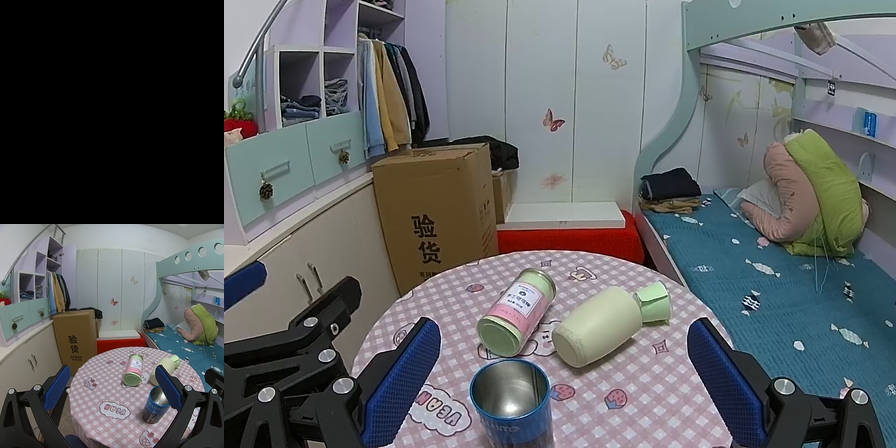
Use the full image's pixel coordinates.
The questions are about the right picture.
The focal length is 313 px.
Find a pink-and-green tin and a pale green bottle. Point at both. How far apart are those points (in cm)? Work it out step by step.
Pink-and-green tin: at (518, 311), depth ~ 41.0 cm
Pale green bottle: at (609, 325), depth ~ 38.7 cm
Gap in the image plane ~ 12.1 cm
Depth gap = 41.0 - 38.7 = 2.3 cm
Total distance = sqrt(gap in the image plane**2 + depth gap**2) = sqrt(12.1**2 + 2.3**2) = 12.3 cm
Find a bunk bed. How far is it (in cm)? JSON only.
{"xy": [792, 271], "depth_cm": 109.4}
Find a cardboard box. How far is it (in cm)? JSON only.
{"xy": [434, 215], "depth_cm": 119.9}
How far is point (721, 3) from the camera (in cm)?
100.7
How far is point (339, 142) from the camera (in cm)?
101.0
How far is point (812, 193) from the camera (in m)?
1.139
